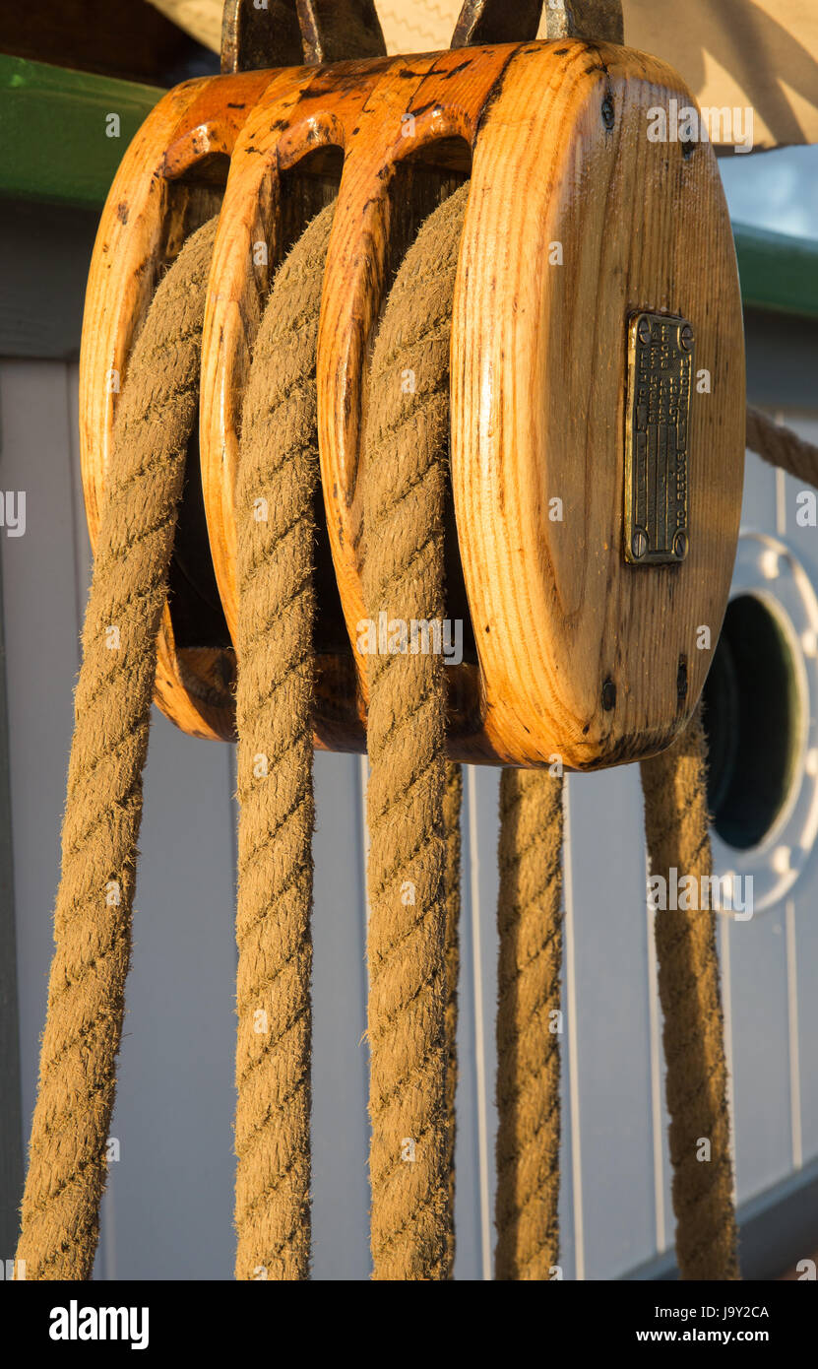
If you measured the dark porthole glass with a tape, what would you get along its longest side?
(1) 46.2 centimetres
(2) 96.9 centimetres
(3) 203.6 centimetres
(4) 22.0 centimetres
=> (4) 22.0 centimetres
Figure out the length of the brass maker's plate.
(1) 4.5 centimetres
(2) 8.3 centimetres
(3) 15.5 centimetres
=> (2) 8.3 centimetres
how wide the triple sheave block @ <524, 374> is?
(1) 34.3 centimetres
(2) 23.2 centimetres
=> (2) 23.2 centimetres
